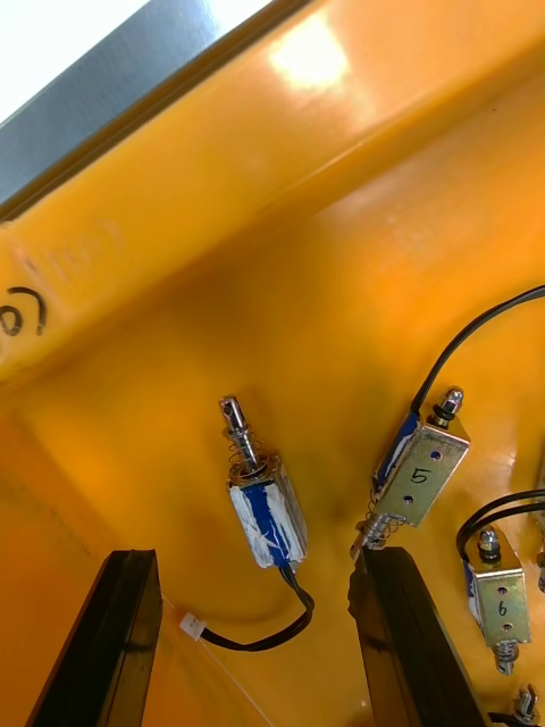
<question>The point at (359,705) or the point at (430,236): which one is nearer the camera? Answer in a sentence.</question>
<answer>That would be the point at (430,236).</answer>
<question>For this image, is the camera closer to the point at (395,539) or not, when compared with the point at (224,38)?</question>
<answer>no</answer>
<question>Can you tell how far the point at (435,515) is from the camera? No need to be exact. Tell me briefly.</question>
<answer>139 mm or so.</answer>
<question>If I'm looking through this camera, how far away is the point at (445,549)? No need to be exact. Tell me briefly.</question>
<answer>Estimated at 142 mm.</answer>
<question>Give me the depth of the point at (214,691). No need to be exact. Tell me briefly.</question>
<answer>About 159 mm from the camera.</answer>
<question>Roughly how far is the point at (214,691) from the point at (430,236) in the actual scene? No need to be exact. Tell me briefly.</question>
<answer>Somewhere around 170 mm.</answer>
